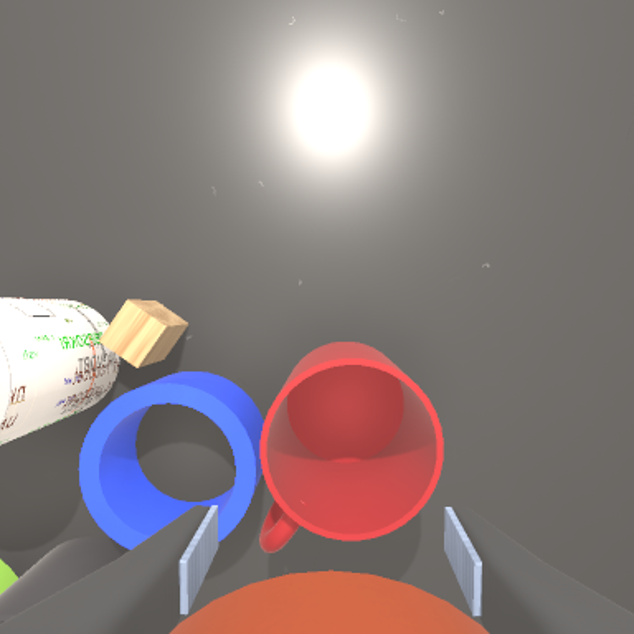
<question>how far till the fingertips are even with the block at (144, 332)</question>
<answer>5.0 inches</answer>
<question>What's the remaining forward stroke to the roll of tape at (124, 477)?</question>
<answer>5.7 inches</answer>
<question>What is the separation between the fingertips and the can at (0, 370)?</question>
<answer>6.2 inches</answer>
